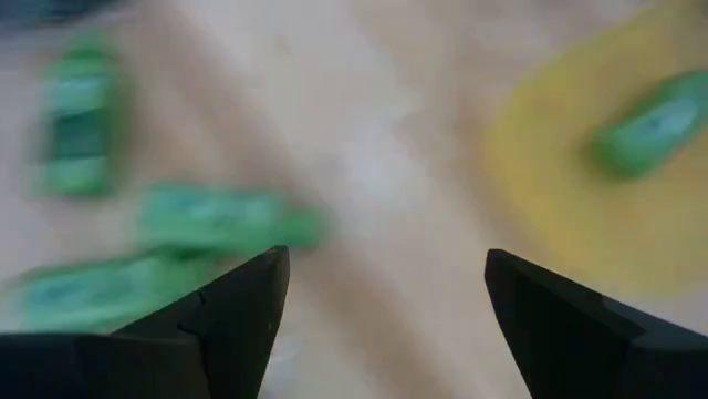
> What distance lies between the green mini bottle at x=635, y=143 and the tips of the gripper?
7.6 inches
